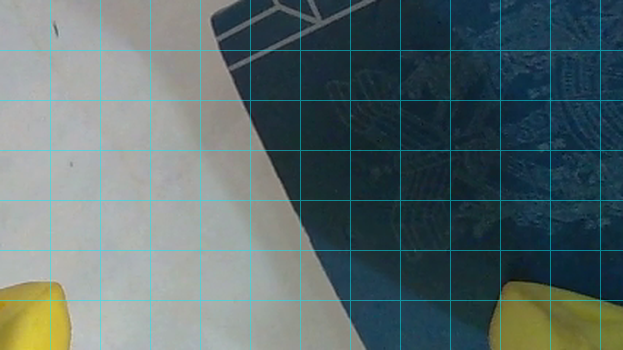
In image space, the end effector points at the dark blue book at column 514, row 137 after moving up.
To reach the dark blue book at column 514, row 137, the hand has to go right.
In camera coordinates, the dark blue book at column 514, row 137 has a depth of 3.2 inches.
